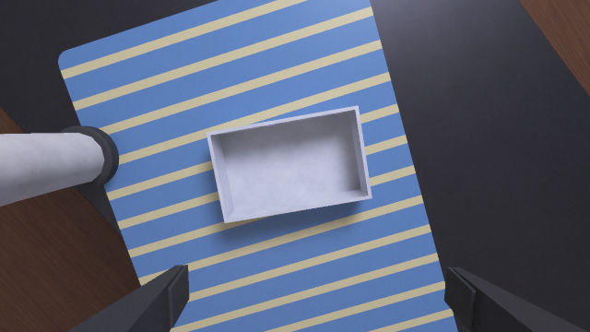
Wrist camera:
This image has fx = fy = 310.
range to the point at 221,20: 17 inches
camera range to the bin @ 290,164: 18 inches
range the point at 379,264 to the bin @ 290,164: 8 inches
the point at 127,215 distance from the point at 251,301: 9 inches
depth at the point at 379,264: 18 inches
